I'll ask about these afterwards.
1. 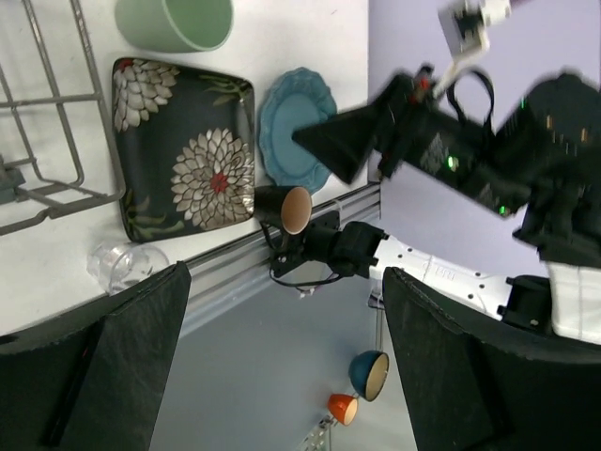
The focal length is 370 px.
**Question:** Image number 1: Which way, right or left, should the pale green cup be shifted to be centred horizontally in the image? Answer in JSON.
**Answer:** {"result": "right"}

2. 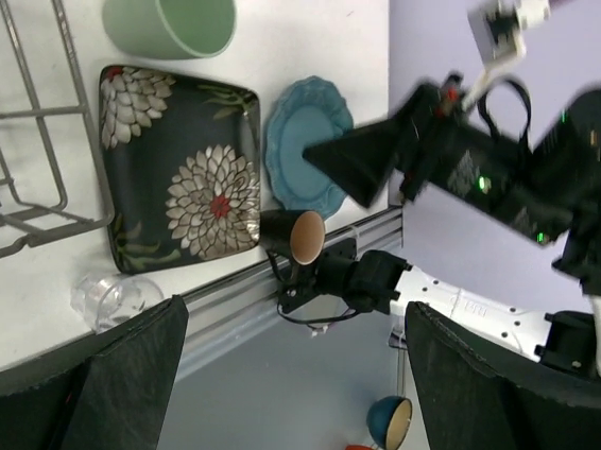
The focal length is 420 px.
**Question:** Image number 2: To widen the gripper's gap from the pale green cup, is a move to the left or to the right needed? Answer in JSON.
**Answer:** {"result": "right"}

